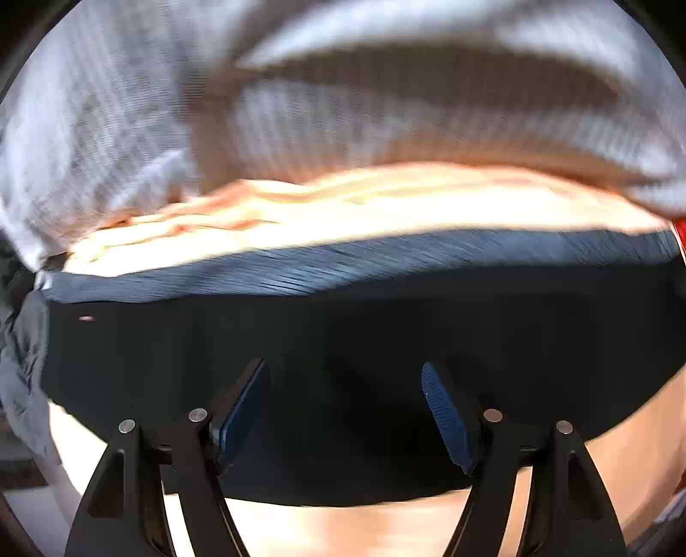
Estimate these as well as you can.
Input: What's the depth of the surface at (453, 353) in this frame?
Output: 15.0 centimeters
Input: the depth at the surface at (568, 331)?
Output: 13.2 centimeters
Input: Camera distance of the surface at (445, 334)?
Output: 15.5 centimeters
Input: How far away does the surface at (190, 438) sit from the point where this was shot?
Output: 6.2 centimeters
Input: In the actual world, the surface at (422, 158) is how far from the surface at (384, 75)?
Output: 7.9 centimeters
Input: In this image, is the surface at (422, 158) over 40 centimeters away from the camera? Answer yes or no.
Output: No
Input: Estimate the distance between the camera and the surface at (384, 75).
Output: 11.5 centimeters
